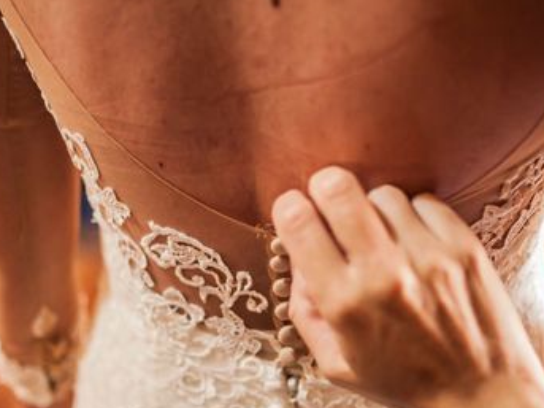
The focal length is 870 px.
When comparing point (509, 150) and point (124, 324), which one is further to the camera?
point (124, 324)

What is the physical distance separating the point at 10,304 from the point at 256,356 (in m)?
0.29

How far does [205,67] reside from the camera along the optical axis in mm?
507

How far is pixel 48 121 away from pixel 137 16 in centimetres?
24

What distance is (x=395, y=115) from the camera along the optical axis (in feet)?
1.64

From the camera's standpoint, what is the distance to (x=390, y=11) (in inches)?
18.3

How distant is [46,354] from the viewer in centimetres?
88

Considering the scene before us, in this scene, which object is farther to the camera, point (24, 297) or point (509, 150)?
point (24, 297)

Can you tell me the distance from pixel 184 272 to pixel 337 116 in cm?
19

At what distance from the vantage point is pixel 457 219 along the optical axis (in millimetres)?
503

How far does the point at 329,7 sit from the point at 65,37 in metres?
0.17

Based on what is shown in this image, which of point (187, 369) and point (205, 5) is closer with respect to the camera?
point (205, 5)

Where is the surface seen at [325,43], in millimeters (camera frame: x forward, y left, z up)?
(482, -30, 88)

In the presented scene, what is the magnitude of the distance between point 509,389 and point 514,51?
0.19 m

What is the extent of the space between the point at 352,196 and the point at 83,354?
1.71 feet

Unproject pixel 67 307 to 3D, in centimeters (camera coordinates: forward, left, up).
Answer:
(87, 21, -10)

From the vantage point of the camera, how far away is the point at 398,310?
0.47 metres

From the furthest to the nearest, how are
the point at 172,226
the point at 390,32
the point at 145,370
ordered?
the point at 145,370 > the point at 172,226 > the point at 390,32

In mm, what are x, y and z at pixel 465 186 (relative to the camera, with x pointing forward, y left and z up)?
(536, -120, 11)

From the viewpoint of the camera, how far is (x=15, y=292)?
2.68 feet

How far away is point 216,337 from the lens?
2.19 ft

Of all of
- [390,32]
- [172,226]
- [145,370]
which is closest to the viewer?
[390,32]

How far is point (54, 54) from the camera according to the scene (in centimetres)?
55
